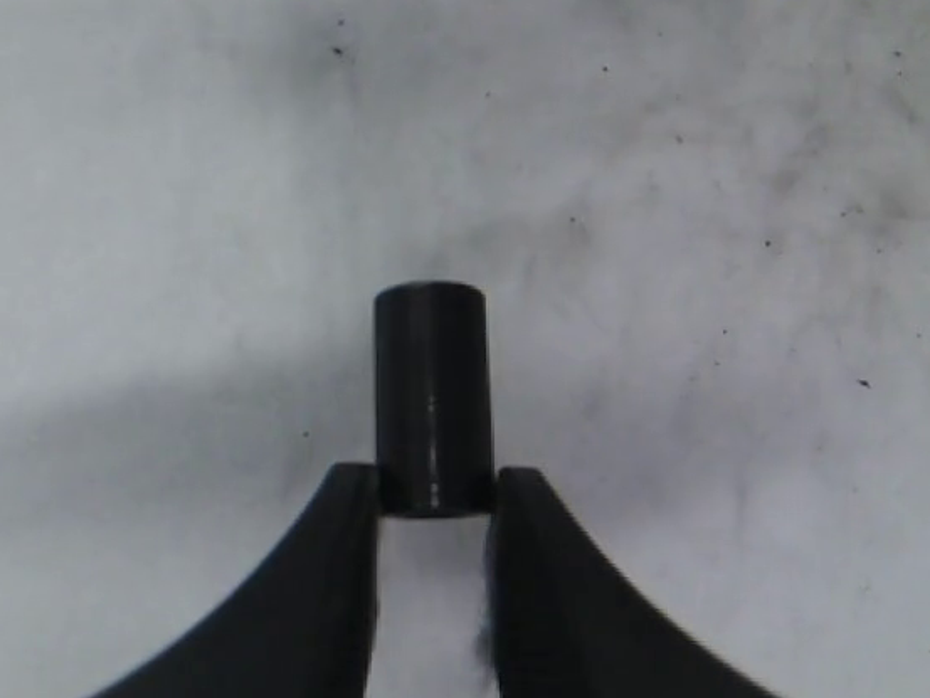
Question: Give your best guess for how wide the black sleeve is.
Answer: 17 millimetres

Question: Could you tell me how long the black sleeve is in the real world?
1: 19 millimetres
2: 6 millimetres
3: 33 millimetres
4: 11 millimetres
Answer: 3: 33 millimetres

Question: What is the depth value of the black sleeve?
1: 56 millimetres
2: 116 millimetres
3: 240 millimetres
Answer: 2: 116 millimetres

